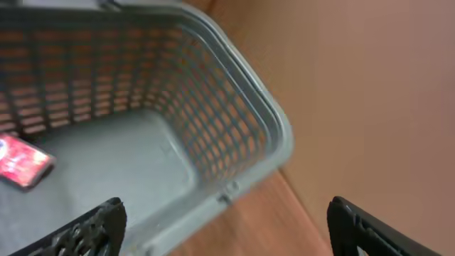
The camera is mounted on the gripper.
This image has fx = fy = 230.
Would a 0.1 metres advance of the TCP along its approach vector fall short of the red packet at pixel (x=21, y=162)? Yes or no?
yes

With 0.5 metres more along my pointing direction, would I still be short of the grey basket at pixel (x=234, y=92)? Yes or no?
no

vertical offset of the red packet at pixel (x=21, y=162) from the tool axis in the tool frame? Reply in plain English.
The up/down offset of the red packet at pixel (x=21, y=162) from the tool axis, in the end effector's frame, is 0.130 metres down.

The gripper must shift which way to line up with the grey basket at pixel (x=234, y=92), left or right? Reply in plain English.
Looks like right.

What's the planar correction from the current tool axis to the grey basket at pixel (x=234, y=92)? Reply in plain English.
Move 0.010 metres to the right and 0.031 metres down.

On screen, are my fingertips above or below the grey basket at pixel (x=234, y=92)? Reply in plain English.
In the picture, the fingertips are below the grey basket at pixel (x=234, y=92).

